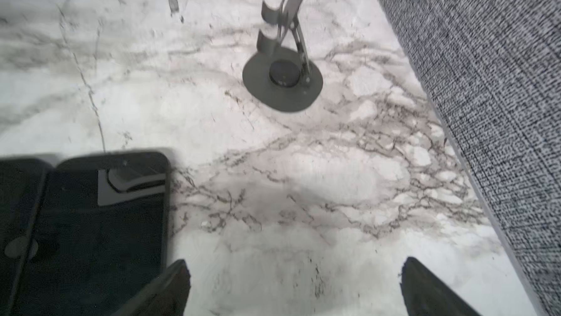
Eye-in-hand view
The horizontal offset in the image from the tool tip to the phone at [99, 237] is 12 cm to the left.
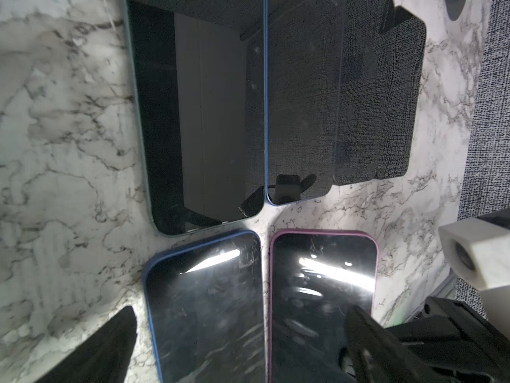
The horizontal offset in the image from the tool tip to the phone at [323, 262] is 6 cm to the right.
